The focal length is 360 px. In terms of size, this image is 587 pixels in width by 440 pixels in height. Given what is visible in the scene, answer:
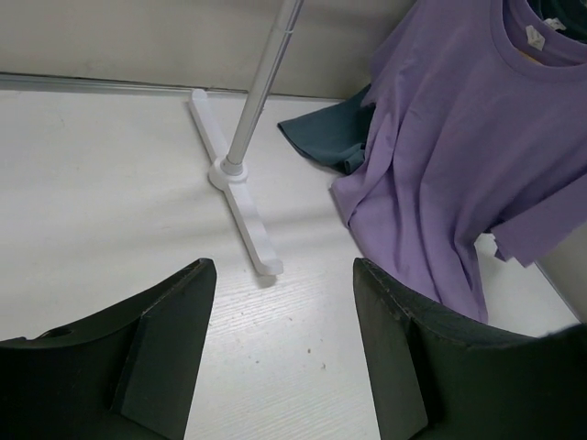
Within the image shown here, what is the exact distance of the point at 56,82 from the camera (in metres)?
0.56

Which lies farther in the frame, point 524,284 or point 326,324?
point 524,284

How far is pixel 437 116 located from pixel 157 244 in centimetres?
49.7

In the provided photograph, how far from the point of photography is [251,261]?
0.51m

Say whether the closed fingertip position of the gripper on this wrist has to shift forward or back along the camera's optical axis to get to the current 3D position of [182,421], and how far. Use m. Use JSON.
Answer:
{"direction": "back", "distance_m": 0.042}

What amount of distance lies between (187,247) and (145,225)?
0.06 m

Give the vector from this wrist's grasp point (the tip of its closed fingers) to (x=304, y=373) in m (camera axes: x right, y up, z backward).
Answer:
(0.016, -0.169, -0.297)

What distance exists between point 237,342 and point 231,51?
522 millimetres

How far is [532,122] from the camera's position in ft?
1.82

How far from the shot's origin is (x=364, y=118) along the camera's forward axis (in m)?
0.76

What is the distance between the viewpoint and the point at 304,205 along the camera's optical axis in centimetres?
60.5

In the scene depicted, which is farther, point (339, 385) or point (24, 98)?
point (24, 98)

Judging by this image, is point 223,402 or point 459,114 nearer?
point 223,402

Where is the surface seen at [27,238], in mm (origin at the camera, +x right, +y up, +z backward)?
(-316, -16, -418)

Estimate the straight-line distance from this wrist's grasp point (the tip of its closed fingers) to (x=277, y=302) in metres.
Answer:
0.35

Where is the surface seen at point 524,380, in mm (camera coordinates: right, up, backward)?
(28, -19, -43)

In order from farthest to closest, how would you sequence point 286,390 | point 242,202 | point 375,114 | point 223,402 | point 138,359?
point 375,114 > point 242,202 > point 286,390 > point 223,402 > point 138,359

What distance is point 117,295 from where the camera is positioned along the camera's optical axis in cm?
41.7

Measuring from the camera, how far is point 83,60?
572mm

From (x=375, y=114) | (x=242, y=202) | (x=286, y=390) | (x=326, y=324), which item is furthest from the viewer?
(x=375, y=114)

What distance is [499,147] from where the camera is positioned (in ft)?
1.93

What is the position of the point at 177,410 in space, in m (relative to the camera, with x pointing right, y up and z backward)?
(-0.034, -0.053, -0.102)

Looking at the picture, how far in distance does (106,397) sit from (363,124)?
2.468ft

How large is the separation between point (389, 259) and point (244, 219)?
0.803ft

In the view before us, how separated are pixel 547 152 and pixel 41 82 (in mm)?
787

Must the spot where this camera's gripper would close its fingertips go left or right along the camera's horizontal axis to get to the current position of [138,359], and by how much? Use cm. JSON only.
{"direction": "left", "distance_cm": 2.9}

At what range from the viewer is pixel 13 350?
0.145 ft
